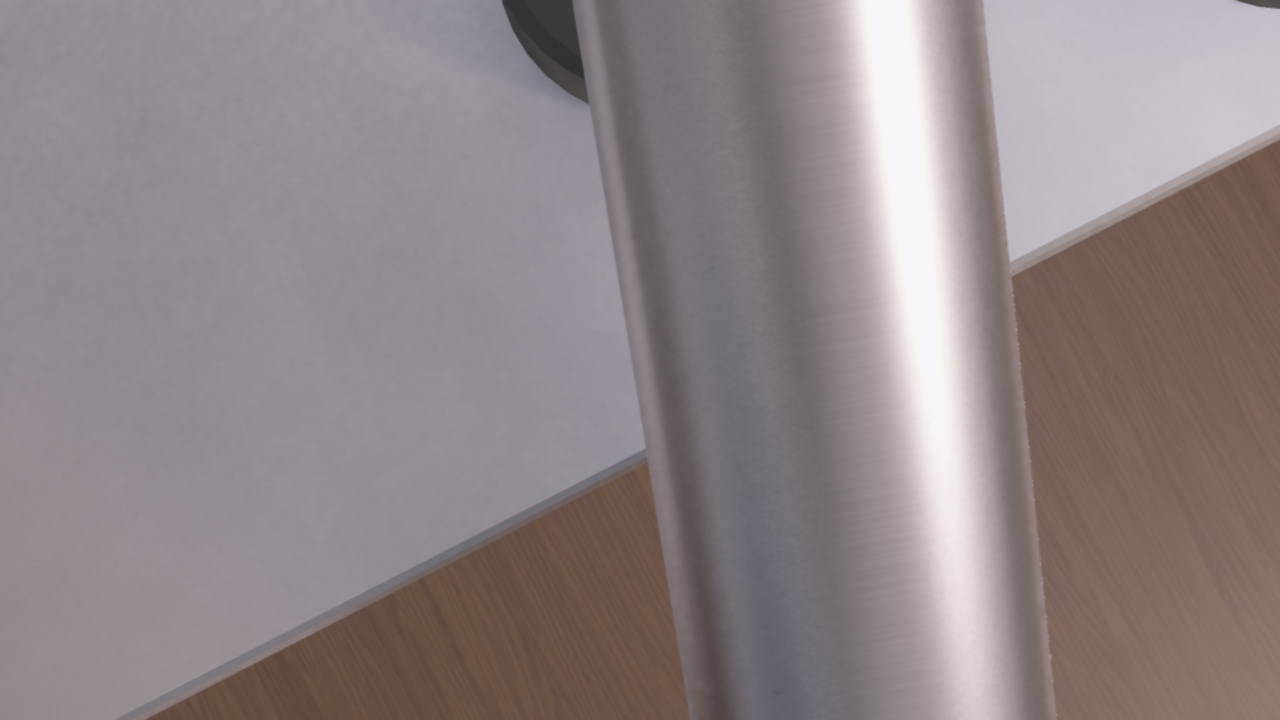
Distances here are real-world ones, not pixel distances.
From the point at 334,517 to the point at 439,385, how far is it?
0.146 feet

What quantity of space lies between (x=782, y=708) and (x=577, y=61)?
301 millimetres

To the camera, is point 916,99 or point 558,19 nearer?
point 916,99

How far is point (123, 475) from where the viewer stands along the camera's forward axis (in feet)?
1.906

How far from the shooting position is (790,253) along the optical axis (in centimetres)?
26.2

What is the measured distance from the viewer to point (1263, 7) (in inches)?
23.23

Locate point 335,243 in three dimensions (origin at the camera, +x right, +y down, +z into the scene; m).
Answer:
(-0.082, -0.031, 0.588)

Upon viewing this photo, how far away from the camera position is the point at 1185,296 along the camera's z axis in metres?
1.511

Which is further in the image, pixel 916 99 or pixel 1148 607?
pixel 1148 607

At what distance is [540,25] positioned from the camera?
0.559 meters

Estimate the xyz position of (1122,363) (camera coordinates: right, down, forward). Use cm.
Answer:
(33.1, 0.2, 150.6)

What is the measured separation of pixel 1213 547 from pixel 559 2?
41.06 inches

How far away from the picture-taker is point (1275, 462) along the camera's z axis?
1.499 m

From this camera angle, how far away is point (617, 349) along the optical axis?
0.584 meters

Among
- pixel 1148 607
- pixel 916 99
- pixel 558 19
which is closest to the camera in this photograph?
pixel 916 99

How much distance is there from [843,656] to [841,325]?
4.4 centimetres

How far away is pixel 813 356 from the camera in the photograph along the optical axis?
10.48 inches

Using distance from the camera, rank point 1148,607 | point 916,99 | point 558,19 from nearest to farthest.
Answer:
1. point 916,99
2. point 558,19
3. point 1148,607

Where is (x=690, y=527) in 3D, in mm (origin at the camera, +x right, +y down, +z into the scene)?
(7, 22, 286)

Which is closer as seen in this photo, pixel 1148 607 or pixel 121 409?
pixel 121 409

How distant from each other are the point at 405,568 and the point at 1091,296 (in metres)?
1.010

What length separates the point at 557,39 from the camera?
558 mm

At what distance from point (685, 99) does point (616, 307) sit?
0.327 metres
